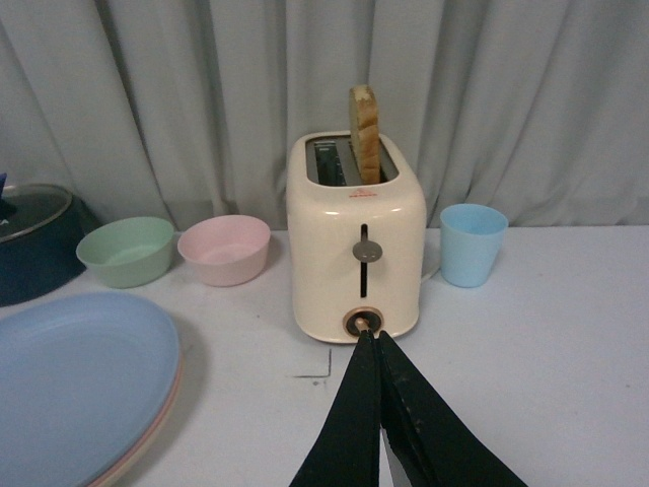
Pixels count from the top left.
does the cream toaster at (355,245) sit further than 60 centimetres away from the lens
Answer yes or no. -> No.
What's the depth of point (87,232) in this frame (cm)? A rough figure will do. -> 57
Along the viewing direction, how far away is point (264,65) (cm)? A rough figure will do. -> 46
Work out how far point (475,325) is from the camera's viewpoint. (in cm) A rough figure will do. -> 45
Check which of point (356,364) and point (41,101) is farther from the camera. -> point (41,101)
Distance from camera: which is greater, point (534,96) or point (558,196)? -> point (558,196)
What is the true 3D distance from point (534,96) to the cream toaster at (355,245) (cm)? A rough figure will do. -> 32
